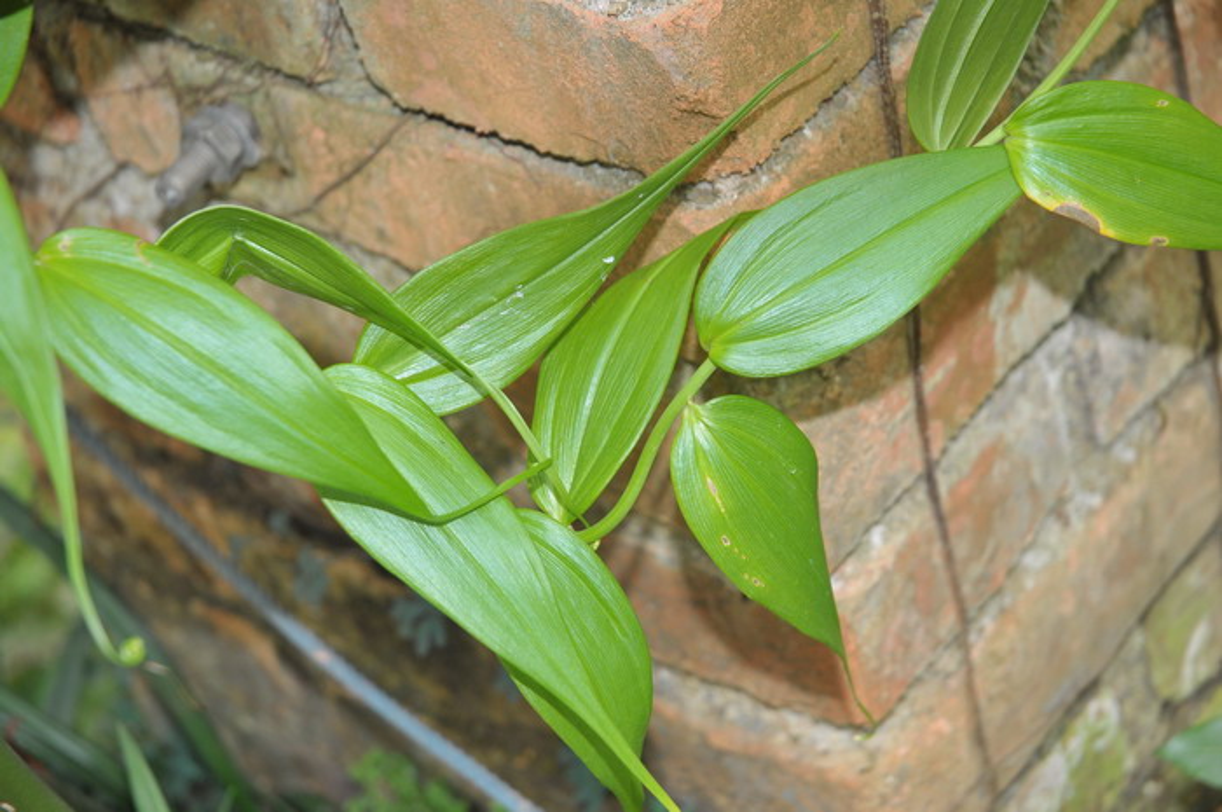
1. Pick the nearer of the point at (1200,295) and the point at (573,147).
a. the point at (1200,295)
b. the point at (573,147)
b
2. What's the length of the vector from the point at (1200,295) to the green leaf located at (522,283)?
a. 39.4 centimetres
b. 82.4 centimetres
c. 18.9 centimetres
a
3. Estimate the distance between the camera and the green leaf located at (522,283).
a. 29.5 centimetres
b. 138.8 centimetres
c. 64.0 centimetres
c
